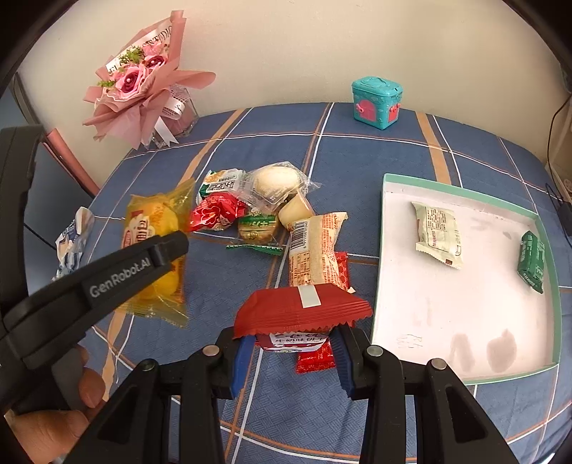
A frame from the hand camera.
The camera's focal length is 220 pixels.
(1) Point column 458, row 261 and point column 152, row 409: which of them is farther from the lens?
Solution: point column 458, row 261
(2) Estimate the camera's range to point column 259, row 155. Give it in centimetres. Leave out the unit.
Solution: 34.3
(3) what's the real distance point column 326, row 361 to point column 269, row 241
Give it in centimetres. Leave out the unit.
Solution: 14.3
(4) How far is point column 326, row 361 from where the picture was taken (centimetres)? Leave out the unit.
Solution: 17.7
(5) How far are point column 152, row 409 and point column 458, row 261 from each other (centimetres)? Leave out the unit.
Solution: 27.3
